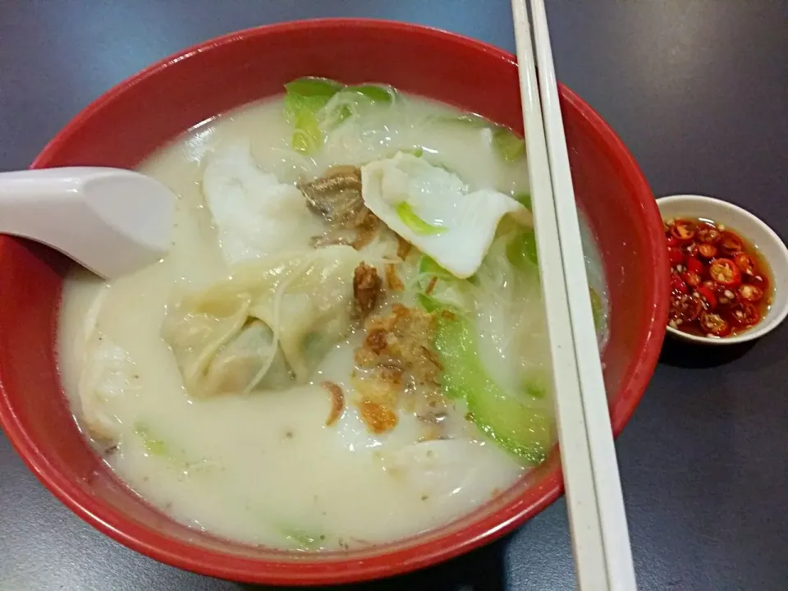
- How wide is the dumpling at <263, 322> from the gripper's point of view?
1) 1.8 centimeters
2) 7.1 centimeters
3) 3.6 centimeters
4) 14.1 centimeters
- 3)
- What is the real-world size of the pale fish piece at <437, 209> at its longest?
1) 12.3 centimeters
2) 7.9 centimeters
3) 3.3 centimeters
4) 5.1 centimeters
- 4)
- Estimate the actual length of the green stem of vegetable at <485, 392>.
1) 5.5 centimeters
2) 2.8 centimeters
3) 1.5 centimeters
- 1)
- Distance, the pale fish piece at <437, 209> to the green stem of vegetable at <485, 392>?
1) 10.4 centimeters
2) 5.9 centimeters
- 2)
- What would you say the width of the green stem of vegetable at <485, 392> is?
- 1.9 centimeters
